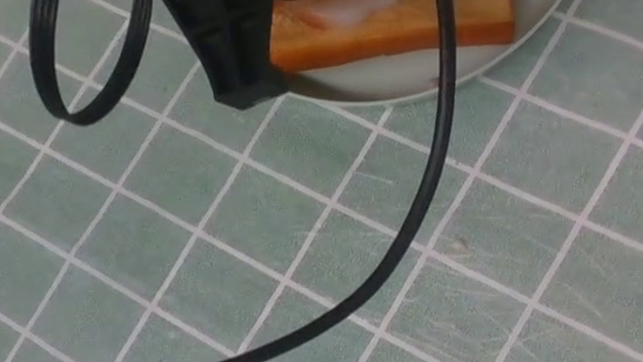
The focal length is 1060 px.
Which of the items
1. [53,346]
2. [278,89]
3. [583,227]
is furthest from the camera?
[53,346]

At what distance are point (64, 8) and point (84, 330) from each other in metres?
0.176

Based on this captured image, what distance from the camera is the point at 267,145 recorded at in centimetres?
49.0

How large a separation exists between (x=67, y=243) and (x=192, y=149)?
7.4 centimetres

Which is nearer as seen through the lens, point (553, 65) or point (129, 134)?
point (553, 65)

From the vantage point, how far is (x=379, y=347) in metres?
0.440

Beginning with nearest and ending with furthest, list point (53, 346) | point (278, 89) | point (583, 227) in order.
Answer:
point (278, 89)
point (583, 227)
point (53, 346)

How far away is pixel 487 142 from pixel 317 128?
76 mm

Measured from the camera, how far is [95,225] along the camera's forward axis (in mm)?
495

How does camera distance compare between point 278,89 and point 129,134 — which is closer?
point 278,89

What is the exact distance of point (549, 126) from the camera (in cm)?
45.9

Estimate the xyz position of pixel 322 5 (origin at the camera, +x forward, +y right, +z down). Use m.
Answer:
(0.474, 0.000, -0.077)

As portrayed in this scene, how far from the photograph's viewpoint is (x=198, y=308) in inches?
18.37

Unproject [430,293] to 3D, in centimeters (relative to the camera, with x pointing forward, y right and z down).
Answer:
(44.4, 4.5, 4.7)

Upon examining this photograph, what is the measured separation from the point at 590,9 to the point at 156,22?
0.204 m

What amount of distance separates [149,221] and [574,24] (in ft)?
0.678

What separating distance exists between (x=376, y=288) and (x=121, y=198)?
0.439 feet

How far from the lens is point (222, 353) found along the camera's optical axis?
45.6 centimetres

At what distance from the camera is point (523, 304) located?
1.420 ft

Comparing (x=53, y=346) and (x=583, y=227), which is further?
(x=53, y=346)

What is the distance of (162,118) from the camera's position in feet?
1.670

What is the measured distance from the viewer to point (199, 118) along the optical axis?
19.82 inches

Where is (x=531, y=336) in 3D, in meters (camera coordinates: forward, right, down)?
(0.427, 0.083, 0.062)
